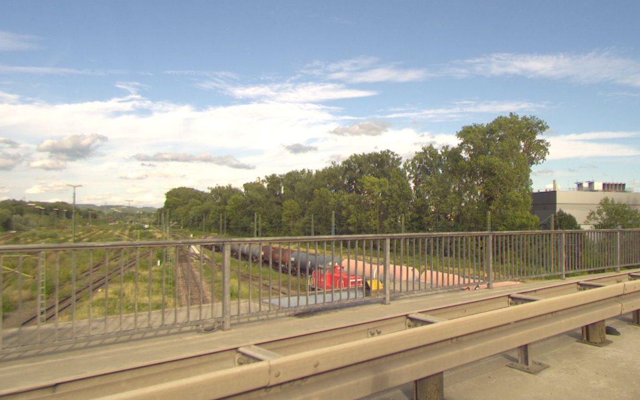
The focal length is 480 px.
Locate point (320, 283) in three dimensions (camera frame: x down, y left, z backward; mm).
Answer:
(10183, -79, -60251)

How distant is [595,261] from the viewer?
33.8 ft

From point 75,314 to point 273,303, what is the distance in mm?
20358

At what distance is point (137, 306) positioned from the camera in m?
50.1

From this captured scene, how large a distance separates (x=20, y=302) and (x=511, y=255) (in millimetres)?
63181

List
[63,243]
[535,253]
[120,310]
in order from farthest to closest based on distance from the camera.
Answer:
[120,310] → [535,253] → [63,243]

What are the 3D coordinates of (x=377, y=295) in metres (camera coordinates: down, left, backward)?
(12.13, -7.70, -62.81)

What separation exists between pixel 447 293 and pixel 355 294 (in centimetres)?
1090

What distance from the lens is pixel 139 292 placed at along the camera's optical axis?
2396 inches

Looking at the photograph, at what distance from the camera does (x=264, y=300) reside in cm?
5815

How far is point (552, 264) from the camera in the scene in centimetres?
942

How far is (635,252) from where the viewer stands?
11.4 m

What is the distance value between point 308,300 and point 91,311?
2337cm

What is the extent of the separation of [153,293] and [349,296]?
82.6ft

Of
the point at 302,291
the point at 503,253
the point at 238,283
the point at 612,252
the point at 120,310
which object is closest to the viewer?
the point at 503,253

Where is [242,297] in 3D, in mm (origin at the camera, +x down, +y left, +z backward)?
(11938, 9761, -61431)

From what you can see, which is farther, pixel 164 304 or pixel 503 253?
pixel 164 304

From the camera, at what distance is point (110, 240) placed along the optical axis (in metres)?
4.66

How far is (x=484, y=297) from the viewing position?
4507 centimetres

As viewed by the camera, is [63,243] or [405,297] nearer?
[63,243]

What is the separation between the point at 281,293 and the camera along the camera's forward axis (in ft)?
212

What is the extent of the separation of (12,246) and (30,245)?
13 centimetres

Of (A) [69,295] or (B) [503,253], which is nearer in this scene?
(B) [503,253]
